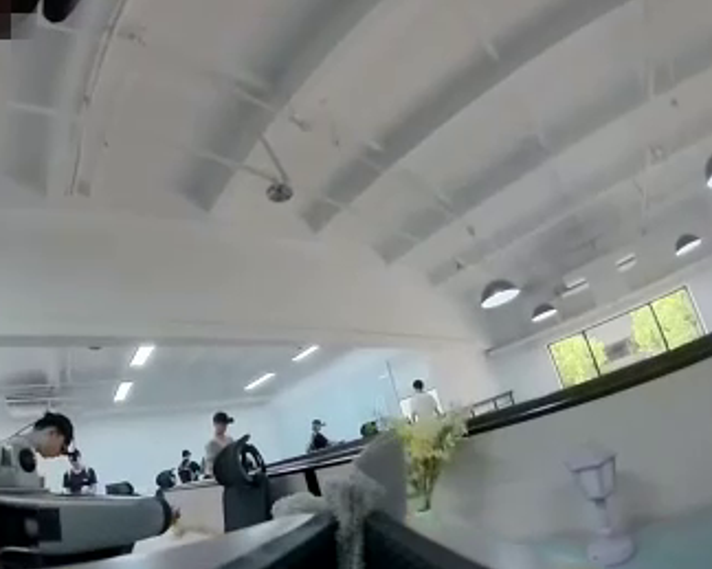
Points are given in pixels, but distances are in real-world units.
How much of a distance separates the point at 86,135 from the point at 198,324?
1.673 m

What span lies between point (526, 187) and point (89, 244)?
198.13 inches

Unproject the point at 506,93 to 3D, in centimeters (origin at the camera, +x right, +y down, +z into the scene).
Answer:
(152.4, -202.7, 311.0)

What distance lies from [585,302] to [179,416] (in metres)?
7.141

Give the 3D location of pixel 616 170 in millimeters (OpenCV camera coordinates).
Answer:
(3793, -1830, 4117)

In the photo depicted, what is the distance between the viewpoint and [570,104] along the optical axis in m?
3.323

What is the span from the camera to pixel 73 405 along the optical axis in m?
3.786

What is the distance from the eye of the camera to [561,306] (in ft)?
17.822

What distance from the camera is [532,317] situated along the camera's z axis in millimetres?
5603

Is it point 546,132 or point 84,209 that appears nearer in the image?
point 84,209

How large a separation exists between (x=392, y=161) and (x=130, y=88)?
2.493 m

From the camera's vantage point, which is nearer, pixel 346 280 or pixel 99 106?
pixel 99 106

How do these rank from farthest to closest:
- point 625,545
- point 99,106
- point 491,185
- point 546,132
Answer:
point 491,185
point 546,132
point 99,106
point 625,545

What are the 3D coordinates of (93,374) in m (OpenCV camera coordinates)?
(-4.098, 1.247, 4.217)

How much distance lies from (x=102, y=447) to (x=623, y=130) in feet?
27.416

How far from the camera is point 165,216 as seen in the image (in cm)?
284.8

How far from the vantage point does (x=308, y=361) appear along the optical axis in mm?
5306

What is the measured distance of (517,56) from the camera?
268.1cm

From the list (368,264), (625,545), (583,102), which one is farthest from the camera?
(368,264)

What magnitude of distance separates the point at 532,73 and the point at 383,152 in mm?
1755

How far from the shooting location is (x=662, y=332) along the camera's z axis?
4.116 meters

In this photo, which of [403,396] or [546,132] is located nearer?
[546,132]

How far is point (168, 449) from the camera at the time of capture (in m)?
4.259
